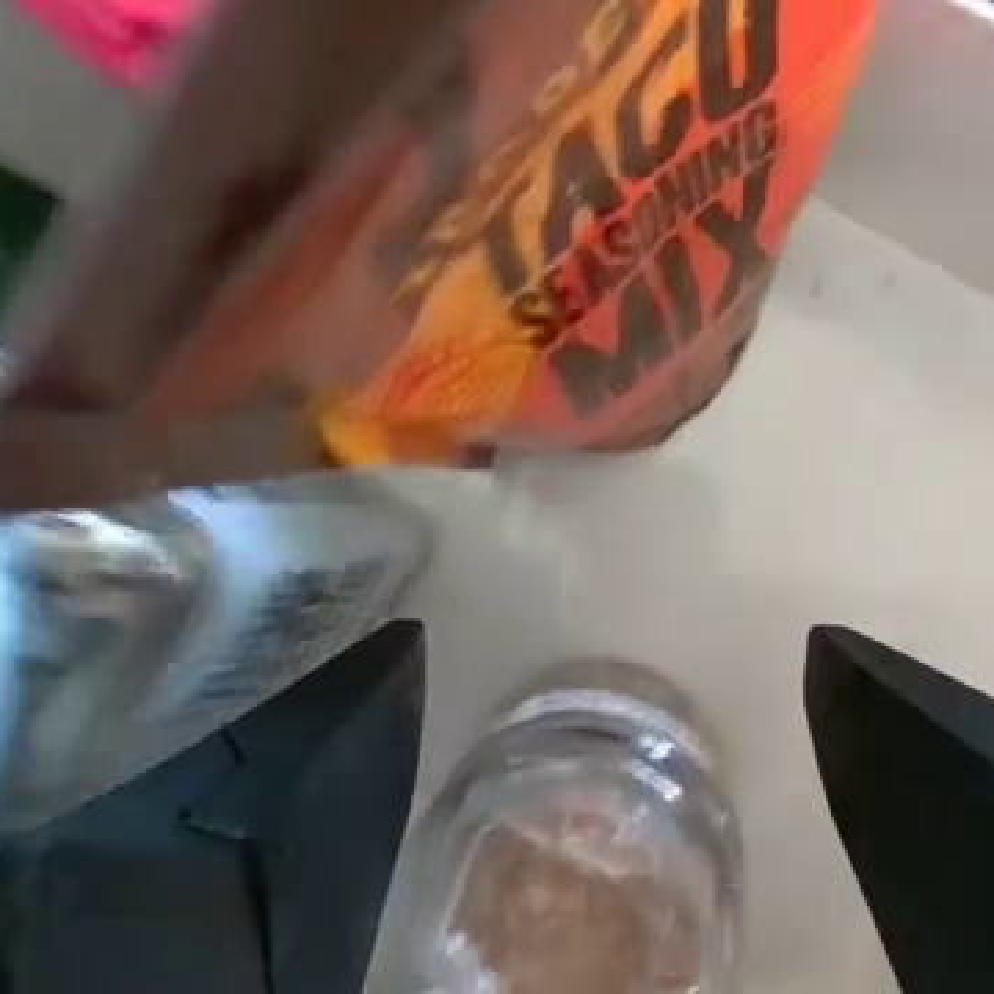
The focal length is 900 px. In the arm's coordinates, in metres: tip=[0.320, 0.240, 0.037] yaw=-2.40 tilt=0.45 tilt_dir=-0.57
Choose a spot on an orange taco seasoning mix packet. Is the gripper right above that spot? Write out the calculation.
Orange taco seasoning mix packet: at (550, 249)
Spot straight below the gripper: (622, 640)
Gap right in the image ≈ -0.004 m
Gap up in the image ≈ 0.040 m
Image right, in the arm's axes = (cos(yaw), sin(yaw)) = (cos(-2.40), sin(-2.40)) = (-0.737, -0.675)
Image up, in the arm's axes = (-sin(yaw), cos(yaw)) = (0.675, -0.737)
Move = gap right · image right + gap up · image up = -0.004 · (-0.737, -0.675) + 0.040 · (0.675, -0.737) = (0.030, -0.027) m
Target = tip + move = (0.320, 0.240) + (0.030, -0.027) = (0.350, 0.213) m
Length of the move = √(0.030² + (-0.027)²) = 0.040 m
Lined up (within 0.02 m)? 0.040 ≥ 0.02, so no
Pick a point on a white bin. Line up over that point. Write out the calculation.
White bin: at (965, 415)
Spot straight below the gripper: (622, 640)
Gap right in the image ≈ 0.057 m
Gap up in the image ≈ 0.037 m
Image right, in the arm's axes = (cos(yaw), sin(yaw)) = (cos(-2.40), sin(-2.40)) = (-0.737, -0.675)
Image up, in the arm's axes = (-sin(yaw), cos(yaw)) = (0.675, -0.737)
Move = gap right · image right + gap up · image up = 0.057 · (-0.737, -0.675) + 0.037 · (0.675, -0.737) = (-0.017, -0.066) m
Target = tip + move = (0.320, 0.240) + (-0.017, -0.066) = (0.303, 0.174) m
Length of the move = √((-0.017)² + (-0.066)²) = 0.068 m
Lined up before the move (within 0.02 m)? 0.068 ≥ 0.02, so no
